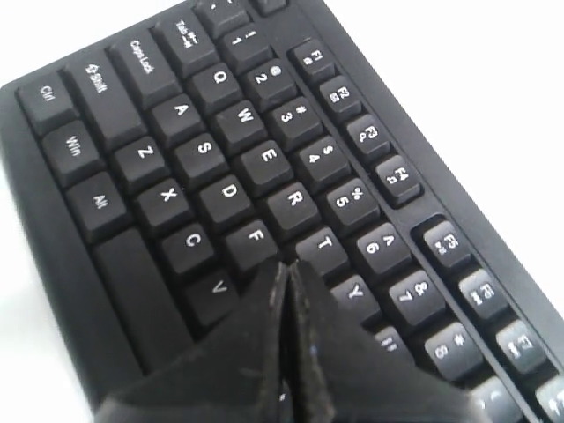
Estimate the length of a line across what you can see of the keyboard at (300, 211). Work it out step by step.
Physical span ≈ 16.0 cm
Edge pixels: (20, 211), (478, 211)
Apparent span = 478 - 20 = 458 px
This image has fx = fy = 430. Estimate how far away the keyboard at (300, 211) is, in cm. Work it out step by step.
Distance from the camera = focal length × physical span / apparent span = 430 × 16.0 / 458 = 15.0 cm
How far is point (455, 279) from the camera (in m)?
0.142
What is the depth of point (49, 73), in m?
0.166
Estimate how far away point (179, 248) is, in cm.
14.5
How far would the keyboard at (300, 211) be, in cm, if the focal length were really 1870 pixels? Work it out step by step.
Distance from the camera = focal length × physical span / apparent span = 1870 × 16.0 / 458 = 65.3 cm
